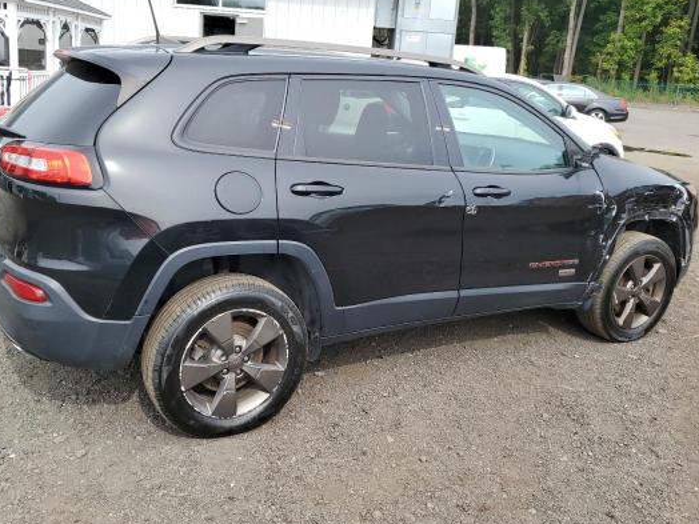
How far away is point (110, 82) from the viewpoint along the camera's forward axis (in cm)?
282

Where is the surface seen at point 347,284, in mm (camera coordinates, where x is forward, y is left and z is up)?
(3218, 11, -110)

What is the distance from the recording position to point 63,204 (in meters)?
2.59

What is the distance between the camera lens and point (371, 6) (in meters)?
15.4

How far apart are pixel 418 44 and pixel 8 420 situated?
14193 mm

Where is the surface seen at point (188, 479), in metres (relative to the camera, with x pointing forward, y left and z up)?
(2.76, 0.67, -0.91)

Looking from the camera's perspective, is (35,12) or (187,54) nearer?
(187,54)

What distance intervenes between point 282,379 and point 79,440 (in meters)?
0.95

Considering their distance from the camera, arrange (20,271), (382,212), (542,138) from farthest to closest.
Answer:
1. (542,138)
2. (382,212)
3. (20,271)

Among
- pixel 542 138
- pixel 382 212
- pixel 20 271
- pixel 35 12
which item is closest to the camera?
pixel 20 271

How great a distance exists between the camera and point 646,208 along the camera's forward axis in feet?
13.9

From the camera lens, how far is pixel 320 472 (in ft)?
9.43

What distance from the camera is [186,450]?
2950 millimetres

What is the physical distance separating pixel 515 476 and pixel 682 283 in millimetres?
3563

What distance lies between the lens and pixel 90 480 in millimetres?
2694

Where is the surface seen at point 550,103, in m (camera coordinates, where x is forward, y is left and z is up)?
(10.06, -3.06, 2.42)

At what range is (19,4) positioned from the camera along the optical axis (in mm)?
12291

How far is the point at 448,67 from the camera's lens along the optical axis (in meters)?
3.77

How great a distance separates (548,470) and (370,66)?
2110mm

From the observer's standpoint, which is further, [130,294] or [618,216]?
[618,216]

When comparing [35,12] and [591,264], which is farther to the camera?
[35,12]

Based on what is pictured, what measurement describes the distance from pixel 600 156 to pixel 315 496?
2764mm

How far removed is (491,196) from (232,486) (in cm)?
195
